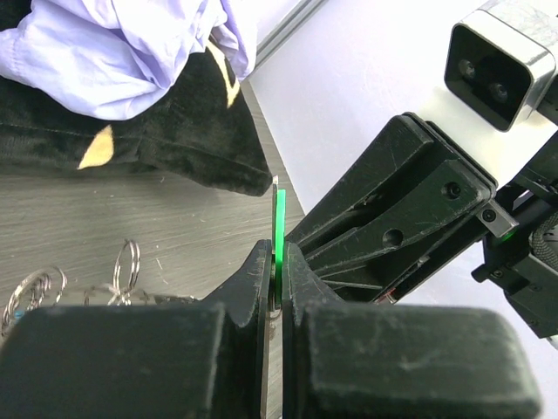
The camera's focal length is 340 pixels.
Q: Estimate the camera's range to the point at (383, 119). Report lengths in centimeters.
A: 70.3 centimetres
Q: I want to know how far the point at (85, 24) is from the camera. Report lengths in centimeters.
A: 25.1 centimetres
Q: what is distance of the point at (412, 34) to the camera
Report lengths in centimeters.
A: 65.2 centimetres
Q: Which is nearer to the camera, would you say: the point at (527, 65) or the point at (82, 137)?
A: The point at (527, 65)
